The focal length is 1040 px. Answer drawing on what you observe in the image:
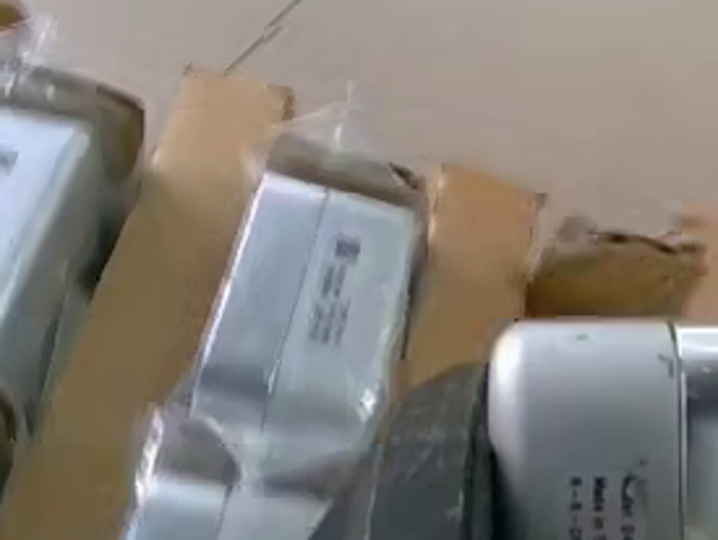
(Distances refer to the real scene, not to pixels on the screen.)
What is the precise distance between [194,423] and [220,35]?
0.136 m

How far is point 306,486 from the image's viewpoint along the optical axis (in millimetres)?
122

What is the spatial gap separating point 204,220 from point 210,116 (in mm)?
22

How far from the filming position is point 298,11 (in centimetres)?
25.0

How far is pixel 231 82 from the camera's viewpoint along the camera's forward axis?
17.8 centimetres

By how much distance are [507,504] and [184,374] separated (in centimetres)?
7.7

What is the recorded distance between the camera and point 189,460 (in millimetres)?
122

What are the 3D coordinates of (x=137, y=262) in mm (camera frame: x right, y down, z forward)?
(-31, -1, 154)

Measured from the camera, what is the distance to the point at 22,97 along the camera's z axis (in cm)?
15.6

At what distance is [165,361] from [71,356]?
1.2cm

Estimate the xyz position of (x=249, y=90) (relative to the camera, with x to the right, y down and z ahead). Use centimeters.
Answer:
(-1.7, -3.0, 17.7)

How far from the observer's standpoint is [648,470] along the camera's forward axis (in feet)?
0.232

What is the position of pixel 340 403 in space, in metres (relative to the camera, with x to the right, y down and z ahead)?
(-0.002, 0.017, 0.129)

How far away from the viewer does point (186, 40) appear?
239mm

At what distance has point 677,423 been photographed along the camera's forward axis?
72mm

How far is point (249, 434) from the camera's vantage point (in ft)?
0.411
